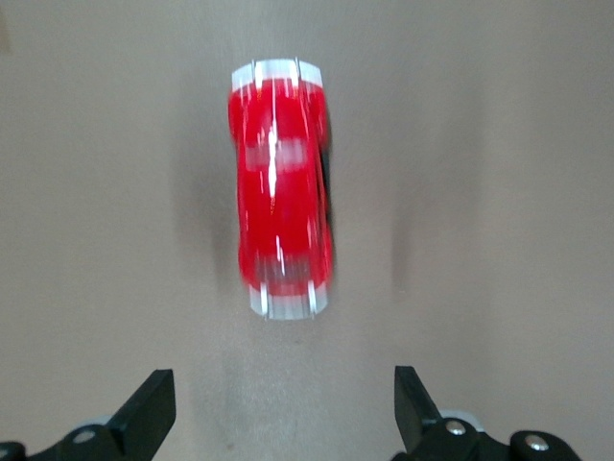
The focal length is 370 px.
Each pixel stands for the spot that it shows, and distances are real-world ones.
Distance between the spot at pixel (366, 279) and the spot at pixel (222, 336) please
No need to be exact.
around 3 inches
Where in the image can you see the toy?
(281, 187)
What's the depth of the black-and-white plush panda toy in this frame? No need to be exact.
I don't see any black-and-white plush panda toy in this image.
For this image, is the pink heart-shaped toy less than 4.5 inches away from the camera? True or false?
This image doesn't seem to have a pink heart-shaped toy in it.
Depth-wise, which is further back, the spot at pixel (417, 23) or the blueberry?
I don't see a blueberry.
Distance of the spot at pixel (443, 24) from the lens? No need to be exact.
around 7 inches
